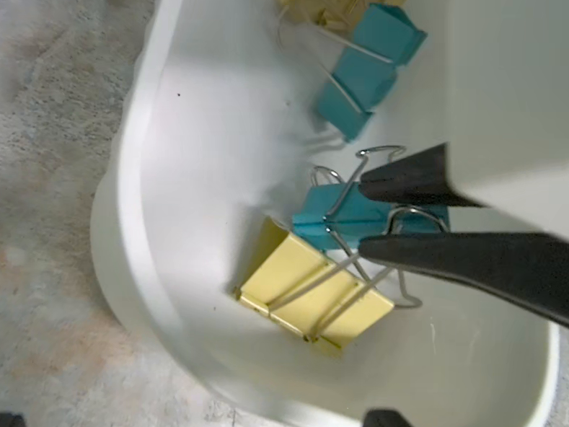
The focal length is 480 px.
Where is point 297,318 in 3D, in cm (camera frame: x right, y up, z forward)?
(0.3, -3.8, 19.9)

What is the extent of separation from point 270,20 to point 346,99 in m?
0.05

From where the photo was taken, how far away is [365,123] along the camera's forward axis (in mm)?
233

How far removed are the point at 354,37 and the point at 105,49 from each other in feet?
0.38

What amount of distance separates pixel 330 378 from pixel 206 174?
8.6cm

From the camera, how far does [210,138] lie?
0.20m

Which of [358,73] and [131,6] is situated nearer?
[131,6]

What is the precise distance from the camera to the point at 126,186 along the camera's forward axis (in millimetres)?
99

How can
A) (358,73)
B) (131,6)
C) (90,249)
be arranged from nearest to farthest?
(90,249) → (131,6) → (358,73)

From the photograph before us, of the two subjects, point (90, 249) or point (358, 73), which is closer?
point (90, 249)

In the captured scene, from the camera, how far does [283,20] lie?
0.23m

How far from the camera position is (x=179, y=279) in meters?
0.18

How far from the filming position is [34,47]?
0.508 ft

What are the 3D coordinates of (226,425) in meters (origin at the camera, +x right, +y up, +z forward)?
(-0.022, -0.069, 0.177)

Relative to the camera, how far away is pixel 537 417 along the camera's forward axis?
0.18 metres

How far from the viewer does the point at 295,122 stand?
22.4 centimetres

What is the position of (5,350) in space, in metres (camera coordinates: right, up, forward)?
(-0.083, -0.038, 0.135)

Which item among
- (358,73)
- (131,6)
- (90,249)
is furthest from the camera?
(358,73)

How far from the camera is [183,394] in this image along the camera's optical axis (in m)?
0.17

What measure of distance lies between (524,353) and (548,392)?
0.54 inches

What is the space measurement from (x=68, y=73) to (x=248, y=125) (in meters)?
0.08
